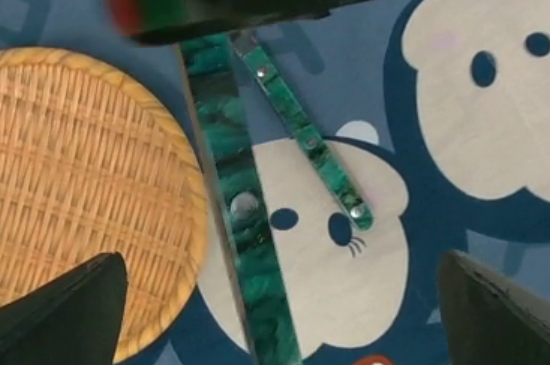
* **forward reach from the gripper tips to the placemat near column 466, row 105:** 0.160m.
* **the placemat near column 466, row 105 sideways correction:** Right: 0.101m.
